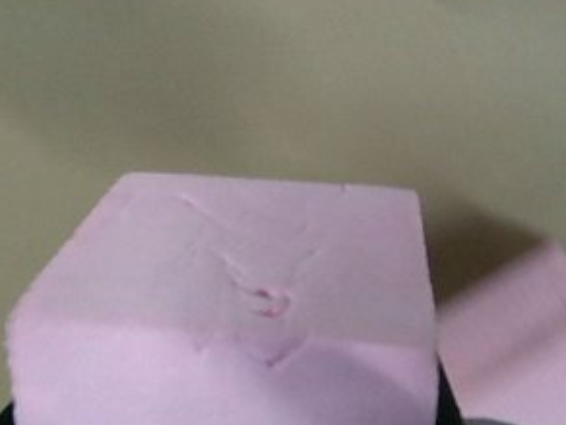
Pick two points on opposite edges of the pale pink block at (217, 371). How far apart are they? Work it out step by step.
True size ~ 6.4 cm
Opposite edges: (12, 371), (435, 371)
Apparent size = 435 - 12 = 423 px
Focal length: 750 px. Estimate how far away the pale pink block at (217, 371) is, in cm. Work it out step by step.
Depth = focal length * true size / apparent size = 750 * 6.4 / 423 = 11.3 cm
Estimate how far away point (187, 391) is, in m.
0.11
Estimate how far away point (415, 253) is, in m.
0.13
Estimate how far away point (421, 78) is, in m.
0.26
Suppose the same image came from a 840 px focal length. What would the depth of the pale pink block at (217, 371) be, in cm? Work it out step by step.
Depth = focal length * true size / apparent size = 840 * 6.4 / 423 = 12.7 cm
